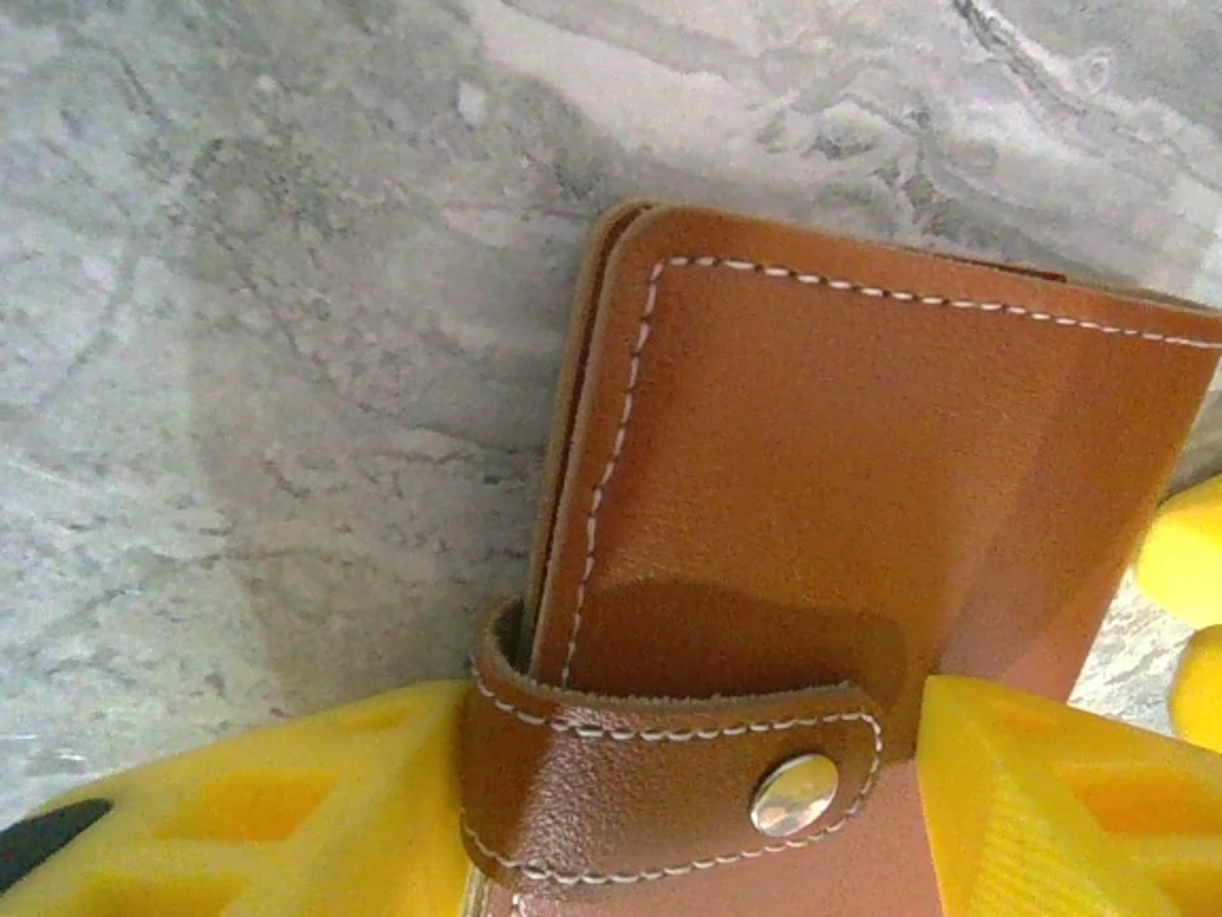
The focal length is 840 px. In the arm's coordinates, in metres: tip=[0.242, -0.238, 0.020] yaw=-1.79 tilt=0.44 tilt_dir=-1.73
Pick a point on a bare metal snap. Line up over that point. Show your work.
Bare metal snap: at (792, 794)
Spot straight below the gripper: (701, 722)
Offset right in the image ≈ 0.002 m
Offset up in the image ≈ 0.003 m
Image right, in the arm's axes = (cos(yaw), sin(yaw)) = (cos(-1.79), sin(-1.79)) = (-0.217, -0.976)
Image up, in the arm's axes = (-sin(yaw), cos(yaw)) = (0.976, -0.217)
Move = offset right · image right + offset up · image up = 0.002 · (-0.217, -0.976) + 0.003 · (0.976, -0.217) = (0.002, -0.003) m
Target = tip + move = (0.242, -0.238) + (0.002, -0.003) = (0.244, -0.241) m
Length of the move = √(0.002² + (-0.003)²) = 0.004 m
Lined up to begin with (within 0.02 m)? 0.004 < 0.02, so yes
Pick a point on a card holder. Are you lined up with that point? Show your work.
Card holder: at (849, 472)
Spot straight below the gripper: (701, 722)
Offset right in the image ≈ 0.010 m
Offset up in the image ≈ 0.034 m
Image right, in the arm's axes = (cos(yaw), sin(yaw)) = (cos(-1.79), sin(-1.79)) = (-0.217, -0.976)
Image up, in the arm's axes = (-sin(yaw), cos(yaw)) = (0.976, -0.217)
Move = offset right · image right + offset up · image up = 0.010 · (-0.217, -0.976) + 0.034 · (0.976, -0.217) = (0.031, -0.017) m
Target = tip + move = (0.242, -0.238) + (0.031, -0.017) = (0.273, -0.255) m
Length of the move = √(0.031² + (-0.017)²) = 0.035 m
Lined up (within 0.02 m)? 0.035 ≥ 0.02, so no
